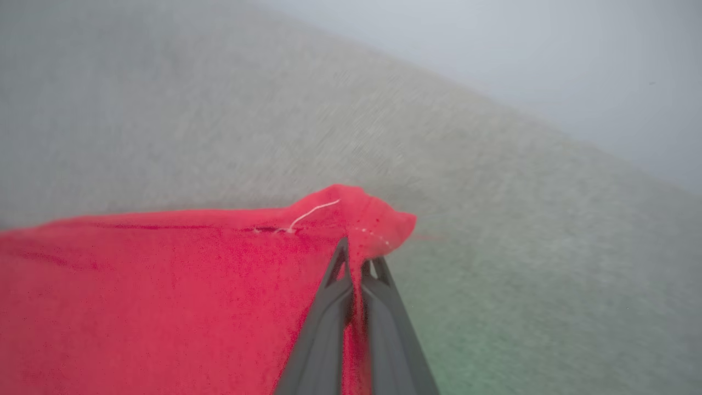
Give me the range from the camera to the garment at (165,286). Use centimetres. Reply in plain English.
From the lens, the garment at (165,286) is about 14.3 centimetres away.
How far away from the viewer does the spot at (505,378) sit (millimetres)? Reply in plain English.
The range from the camera to the spot at (505,378) is 136 millimetres.
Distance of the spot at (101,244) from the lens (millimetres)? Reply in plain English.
The distance from the camera to the spot at (101,244) is 153 millimetres.
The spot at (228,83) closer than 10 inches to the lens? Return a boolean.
true
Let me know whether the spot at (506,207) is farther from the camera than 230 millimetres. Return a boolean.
false
